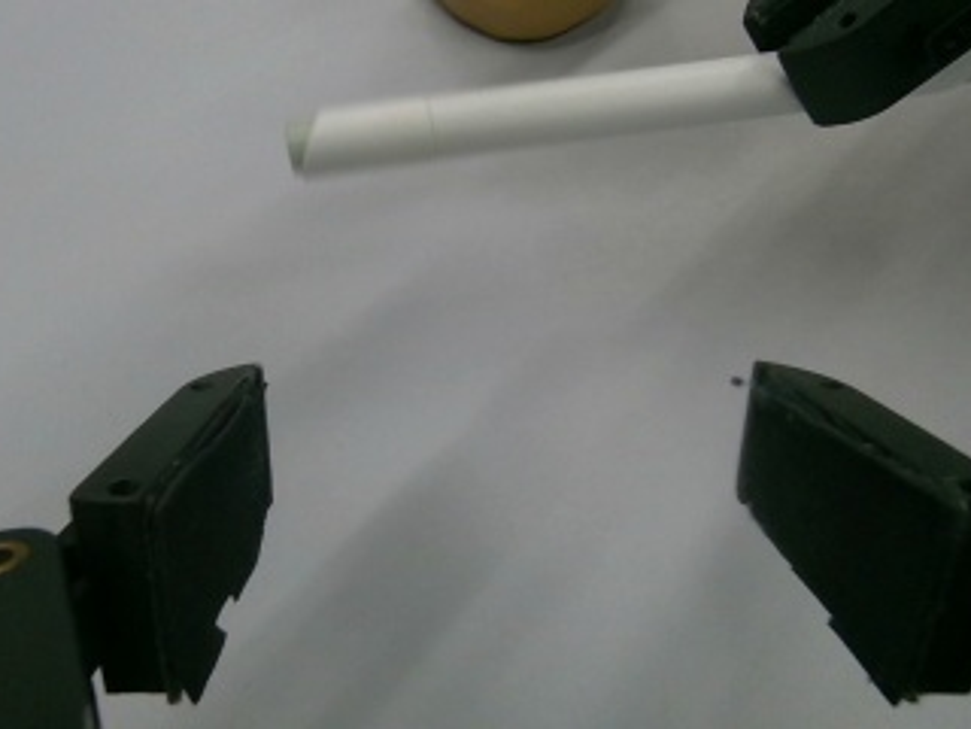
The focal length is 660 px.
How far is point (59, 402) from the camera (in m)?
0.161
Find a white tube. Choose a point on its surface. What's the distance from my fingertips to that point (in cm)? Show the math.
Where the fingertips would meet: pixel (490, 408), depth: about 11.4 cm
White tube: pixel (405, 129), depth: about 12.5 cm
Forward = object depth - fingertip depth = 12.5 - 11.4 = 1.1 cm
Right of the fingertips: about -1.5 cm
Down from the fingertips: about -5.2 cm
Total distance = sqrt(forward^2 + right^2 + down^2) = sqrt(1.1^2 + (-1.5)^2 + (-5.2)^2) = 5.5 cm
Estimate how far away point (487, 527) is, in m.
0.147
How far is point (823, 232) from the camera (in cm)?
19.3
